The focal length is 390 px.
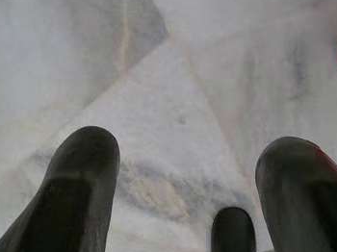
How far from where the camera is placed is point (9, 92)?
68.9 cm

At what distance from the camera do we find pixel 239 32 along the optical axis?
2.228 ft

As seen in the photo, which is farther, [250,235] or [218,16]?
[218,16]

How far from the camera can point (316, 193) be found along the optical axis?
0.246ft

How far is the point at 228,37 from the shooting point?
2.226ft

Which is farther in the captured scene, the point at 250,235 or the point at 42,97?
the point at 42,97

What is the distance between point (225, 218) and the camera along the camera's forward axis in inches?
24.08

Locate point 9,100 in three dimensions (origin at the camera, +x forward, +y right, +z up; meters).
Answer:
(0.686, -0.283, 0.045)

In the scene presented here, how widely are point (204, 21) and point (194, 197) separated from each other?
11.98 inches

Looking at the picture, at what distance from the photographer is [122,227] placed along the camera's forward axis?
2.068 feet

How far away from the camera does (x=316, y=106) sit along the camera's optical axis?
0.647 metres

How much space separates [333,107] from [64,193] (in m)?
0.644

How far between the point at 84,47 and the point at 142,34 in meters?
0.107

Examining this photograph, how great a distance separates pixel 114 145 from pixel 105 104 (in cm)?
57.7

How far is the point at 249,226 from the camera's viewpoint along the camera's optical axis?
60.6 cm

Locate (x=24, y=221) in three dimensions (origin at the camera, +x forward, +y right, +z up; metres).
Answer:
(0.066, -0.025, -0.016)

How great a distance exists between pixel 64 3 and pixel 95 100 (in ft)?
0.639

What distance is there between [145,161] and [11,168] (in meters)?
0.234

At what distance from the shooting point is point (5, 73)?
69.6 cm

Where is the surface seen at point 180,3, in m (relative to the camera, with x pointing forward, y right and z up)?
(0.696, 0.021, 0.217)
